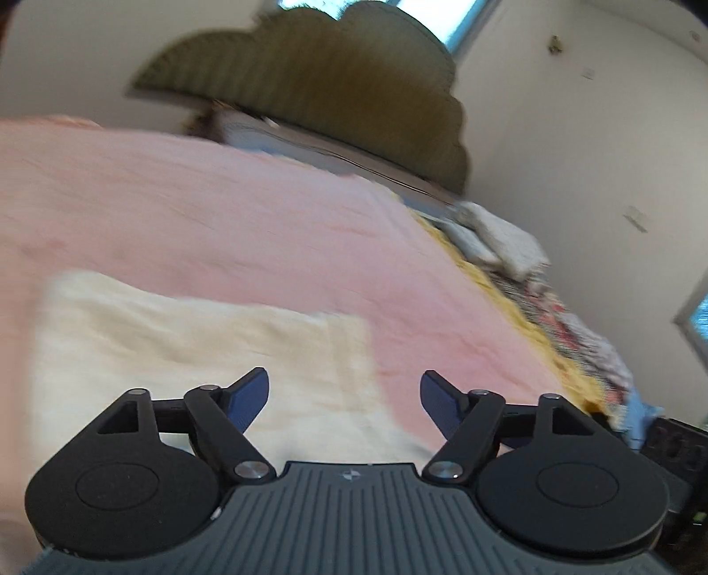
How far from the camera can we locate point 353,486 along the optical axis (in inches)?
2.25

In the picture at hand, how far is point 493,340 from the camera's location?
0.539 m

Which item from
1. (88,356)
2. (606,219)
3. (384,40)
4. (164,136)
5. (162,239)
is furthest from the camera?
(606,219)

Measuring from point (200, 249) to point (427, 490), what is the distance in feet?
1.185

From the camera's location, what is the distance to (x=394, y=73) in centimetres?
140.3

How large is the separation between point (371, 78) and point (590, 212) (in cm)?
153.4

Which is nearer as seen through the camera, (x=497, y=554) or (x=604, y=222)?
(x=497, y=554)

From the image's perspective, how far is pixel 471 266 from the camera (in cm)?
84.1

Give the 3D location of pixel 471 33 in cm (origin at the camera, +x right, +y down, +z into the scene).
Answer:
(73.1, -160.8, 140.7)

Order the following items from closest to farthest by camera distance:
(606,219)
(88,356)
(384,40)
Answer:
1. (88,356)
2. (384,40)
3. (606,219)

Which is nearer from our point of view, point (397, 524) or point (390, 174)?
point (397, 524)

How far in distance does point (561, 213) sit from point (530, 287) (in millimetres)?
1145

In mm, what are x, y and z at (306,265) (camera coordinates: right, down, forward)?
(-57, -47, 435)

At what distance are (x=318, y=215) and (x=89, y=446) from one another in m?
0.552

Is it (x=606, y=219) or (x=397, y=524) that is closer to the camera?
(x=397, y=524)

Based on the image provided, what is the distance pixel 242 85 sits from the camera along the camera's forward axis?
3.736 feet

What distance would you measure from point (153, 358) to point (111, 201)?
255mm

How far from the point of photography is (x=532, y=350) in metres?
0.615

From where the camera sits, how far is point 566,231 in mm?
1771

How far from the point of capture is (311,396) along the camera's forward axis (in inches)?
9.58

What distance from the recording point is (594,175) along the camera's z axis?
5.205 ft

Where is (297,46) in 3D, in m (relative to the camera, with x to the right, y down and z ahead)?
(-0.225, -1.101, 1.111)

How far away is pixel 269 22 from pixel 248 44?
0.443 feet
